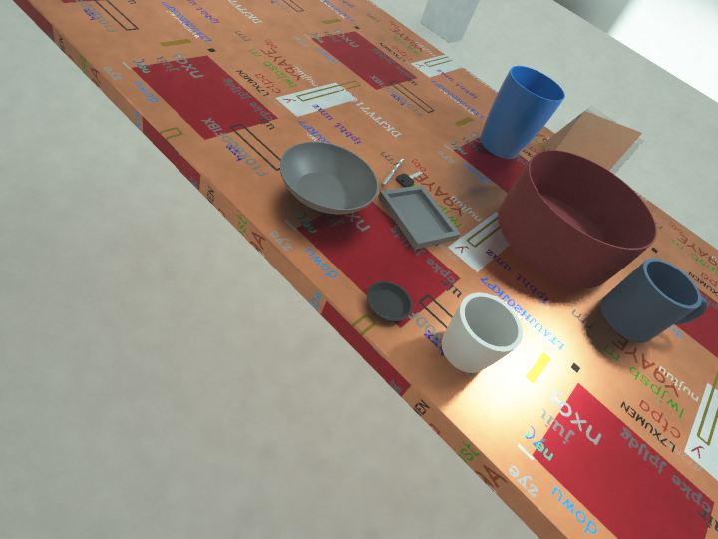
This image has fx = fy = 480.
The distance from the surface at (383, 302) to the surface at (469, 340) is 4.0 inches.
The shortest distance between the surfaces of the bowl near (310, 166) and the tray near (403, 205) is 0.9 inches.
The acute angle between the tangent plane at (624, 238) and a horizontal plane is 88°.
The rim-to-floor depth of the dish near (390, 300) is 0.2 inches.
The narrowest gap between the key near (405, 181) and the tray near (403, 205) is 0.3 inches.
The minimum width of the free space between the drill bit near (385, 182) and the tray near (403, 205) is 0.5 inches.
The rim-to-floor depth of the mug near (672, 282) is 2.7 inches.
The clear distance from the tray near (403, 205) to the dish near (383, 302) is 2.9 inches.
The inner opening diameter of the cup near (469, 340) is 2.2 inches.
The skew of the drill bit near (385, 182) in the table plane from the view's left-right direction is 64°.
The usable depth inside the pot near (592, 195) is 2.9 inches.
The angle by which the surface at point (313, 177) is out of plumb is 89°.
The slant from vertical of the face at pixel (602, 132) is 0°.
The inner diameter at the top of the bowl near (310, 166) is 4.5 inches.
